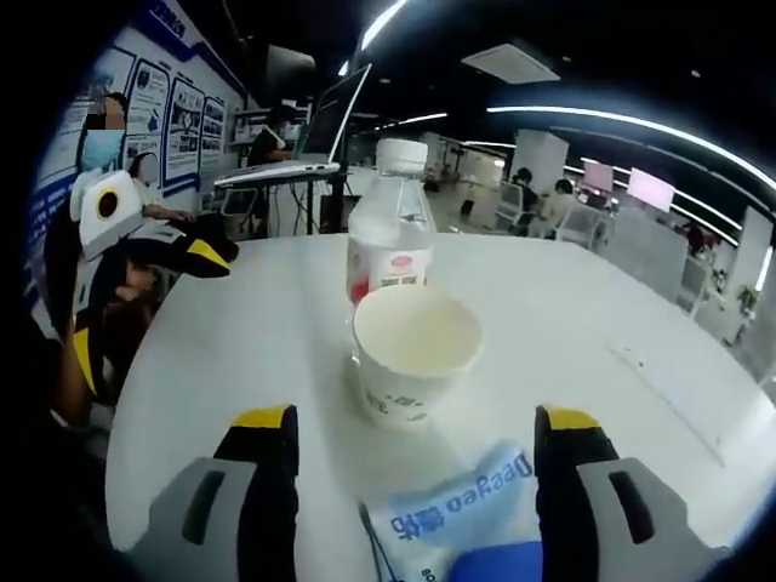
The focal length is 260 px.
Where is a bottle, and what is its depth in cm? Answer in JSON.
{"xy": [392, 229], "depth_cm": 15.6}
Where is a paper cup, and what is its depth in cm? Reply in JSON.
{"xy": [418, 338], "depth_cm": 13.6}
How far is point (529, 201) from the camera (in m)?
3.028
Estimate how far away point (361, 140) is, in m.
4.535
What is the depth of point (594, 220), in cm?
211.1
